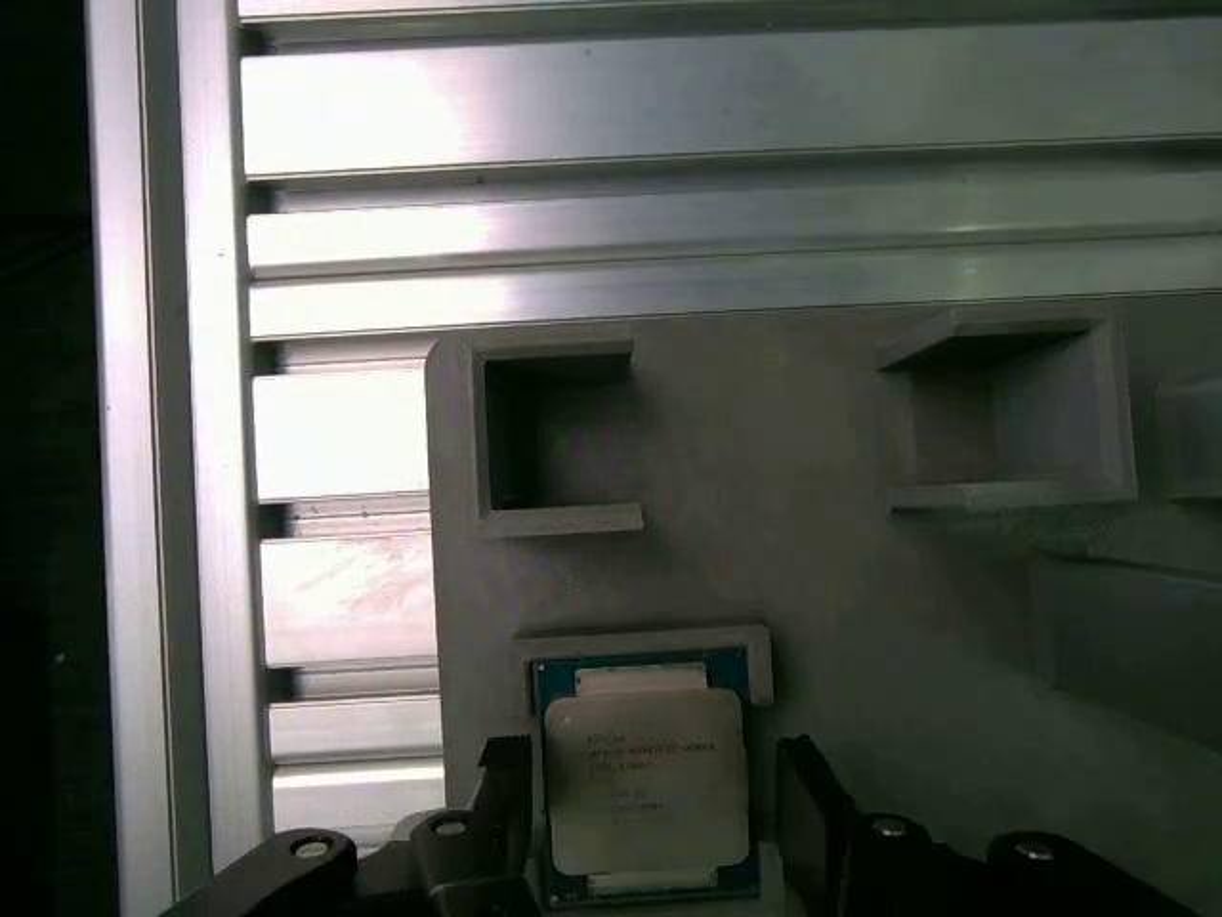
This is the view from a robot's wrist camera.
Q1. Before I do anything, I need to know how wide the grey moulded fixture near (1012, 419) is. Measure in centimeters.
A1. about 5 cm

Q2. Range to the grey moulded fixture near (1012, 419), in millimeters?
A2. about 173 mm

